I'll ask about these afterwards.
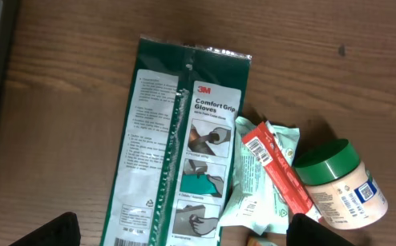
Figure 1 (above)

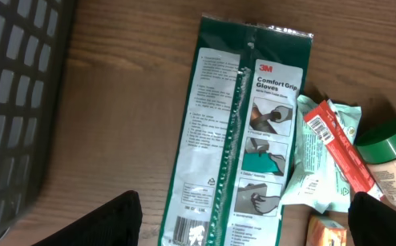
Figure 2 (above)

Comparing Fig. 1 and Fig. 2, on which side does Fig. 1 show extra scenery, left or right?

right

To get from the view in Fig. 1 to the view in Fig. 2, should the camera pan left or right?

left

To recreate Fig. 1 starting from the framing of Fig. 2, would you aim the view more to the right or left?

right

